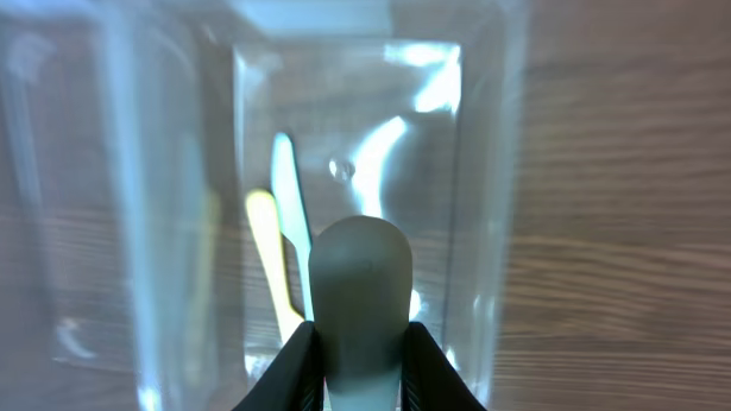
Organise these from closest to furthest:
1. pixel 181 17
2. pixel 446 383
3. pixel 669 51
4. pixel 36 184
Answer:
pixel 446 383 < pixel 669 51 < pixel 181 17 < pixel 36 184

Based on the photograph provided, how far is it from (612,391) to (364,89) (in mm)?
286

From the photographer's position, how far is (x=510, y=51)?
251 mm

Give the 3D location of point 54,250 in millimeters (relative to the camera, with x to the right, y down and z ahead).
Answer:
(-272, 39, 328)

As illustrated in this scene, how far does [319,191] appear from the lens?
286mm

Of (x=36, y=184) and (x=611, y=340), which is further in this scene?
(x=36, y=184)

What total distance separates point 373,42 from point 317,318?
0.718ft

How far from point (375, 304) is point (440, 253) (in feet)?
0.689

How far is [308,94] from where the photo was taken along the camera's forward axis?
273 millimetres

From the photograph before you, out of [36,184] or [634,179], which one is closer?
[634,179]

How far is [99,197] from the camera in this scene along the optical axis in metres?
0.313

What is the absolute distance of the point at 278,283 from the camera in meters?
0.300

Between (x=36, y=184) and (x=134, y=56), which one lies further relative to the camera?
(x=36, y=184)

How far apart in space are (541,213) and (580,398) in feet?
0.483

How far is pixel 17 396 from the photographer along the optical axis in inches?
14.42

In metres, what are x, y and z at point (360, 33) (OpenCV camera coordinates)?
(-0.003, -0.113, 0.253)

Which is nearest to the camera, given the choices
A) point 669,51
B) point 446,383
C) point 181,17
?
point 446,383

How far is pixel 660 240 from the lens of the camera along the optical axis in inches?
10.32

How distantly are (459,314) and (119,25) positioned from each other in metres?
0.331

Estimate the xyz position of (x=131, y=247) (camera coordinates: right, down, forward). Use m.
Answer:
(-0.196, 0.035, 0.317)

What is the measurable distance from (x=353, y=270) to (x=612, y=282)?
0.868 ft

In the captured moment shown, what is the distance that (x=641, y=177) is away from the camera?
256 millimetres

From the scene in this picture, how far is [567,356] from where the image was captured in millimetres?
287
